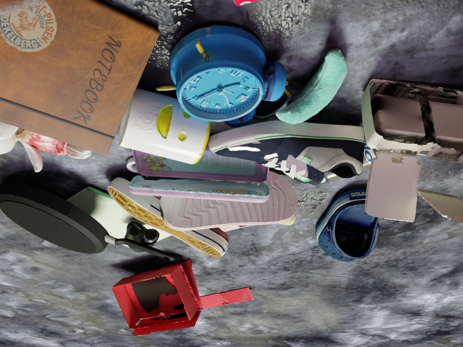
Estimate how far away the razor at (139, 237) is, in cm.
87.2
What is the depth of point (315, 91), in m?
0.526
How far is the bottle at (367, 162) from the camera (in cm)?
68.4
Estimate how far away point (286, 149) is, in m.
0.570
